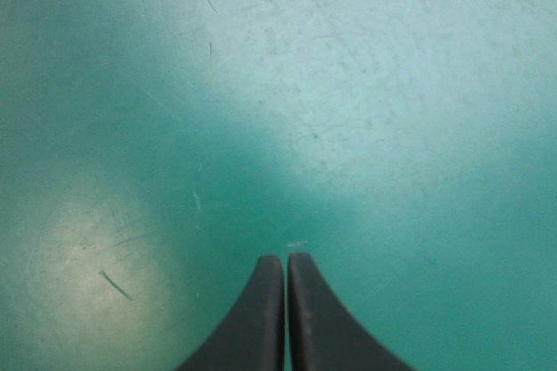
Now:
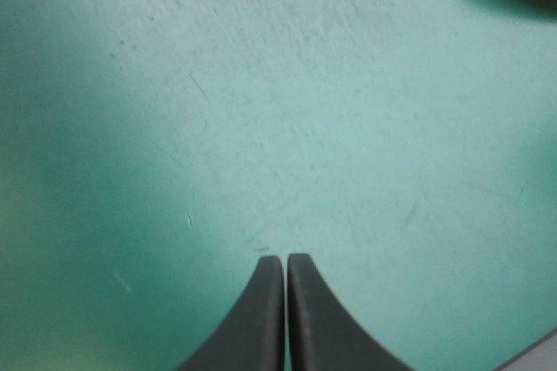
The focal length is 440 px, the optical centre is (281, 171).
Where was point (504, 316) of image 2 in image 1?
out of view
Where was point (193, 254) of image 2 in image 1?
[205, 251]
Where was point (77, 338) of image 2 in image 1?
[67, 354]
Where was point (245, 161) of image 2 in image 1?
[272, 120]
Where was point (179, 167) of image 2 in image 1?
[178, 127]
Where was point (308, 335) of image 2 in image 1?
on the gripper
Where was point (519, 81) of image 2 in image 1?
out of view
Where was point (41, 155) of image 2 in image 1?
out of view
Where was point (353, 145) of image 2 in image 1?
[429, 96]
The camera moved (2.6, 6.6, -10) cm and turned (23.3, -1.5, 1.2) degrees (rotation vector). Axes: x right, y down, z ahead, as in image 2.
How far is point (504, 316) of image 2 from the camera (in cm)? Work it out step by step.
In image 1: out of view, so can't triangulate
Depth by eye ≈ 27.0 cm
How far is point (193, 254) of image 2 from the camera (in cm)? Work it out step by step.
In image 1: (205, 251)
Lens distortion: small
With the camera's turn undone = (205, 251) rotated by (-23.3, 1.5, -1.2) degrees = (208, 464)
Disparity in y = 464 − 254 = 210 px
Pixels from centre = 464 − 171 = 293 px
Depth = (focal length × move down − pixels from centre × move ahead) / disparity = (440 × 6.6 − 293 × (-10)) / 210 = (2904 − (-2930)) / 210 = 5834 / 210 = 27.8 cm
